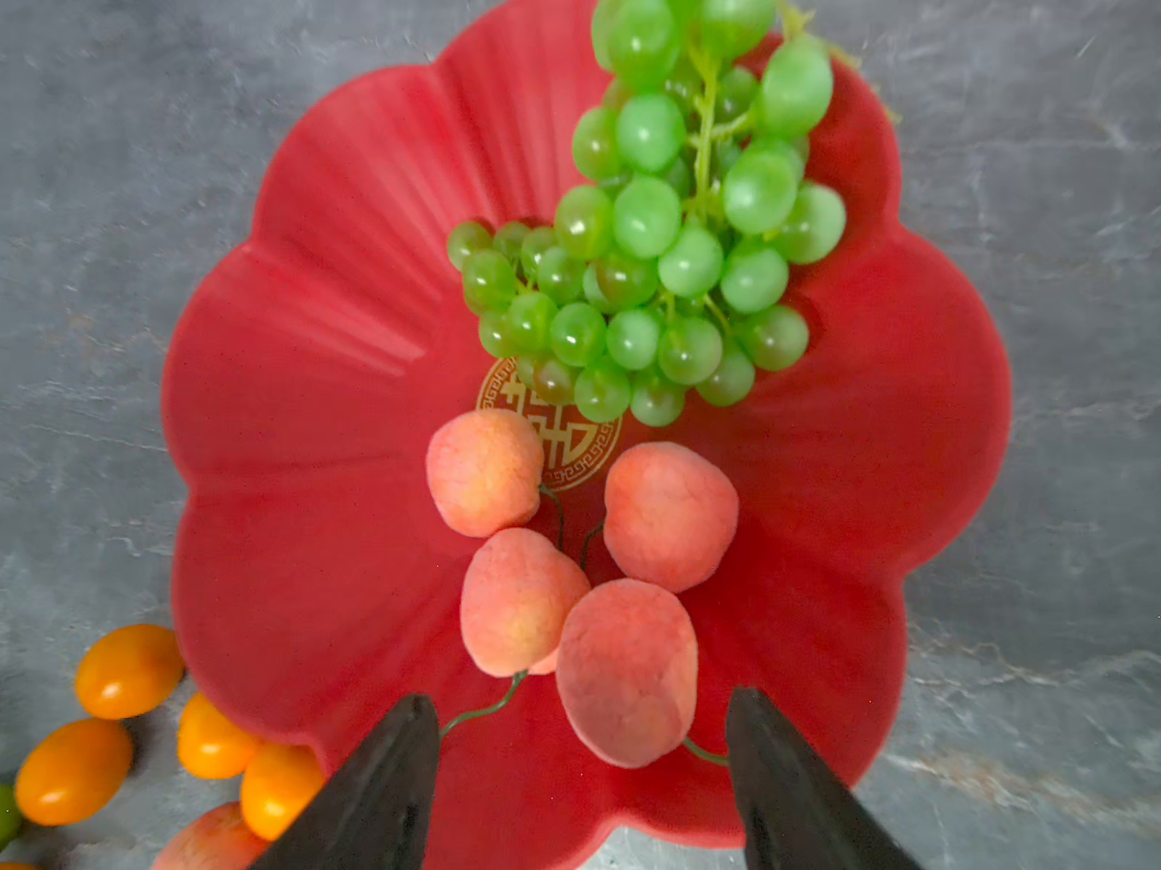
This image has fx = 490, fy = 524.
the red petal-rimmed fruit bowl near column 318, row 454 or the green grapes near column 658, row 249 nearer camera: the green grapes
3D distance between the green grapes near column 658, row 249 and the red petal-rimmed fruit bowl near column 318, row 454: 0.15 m
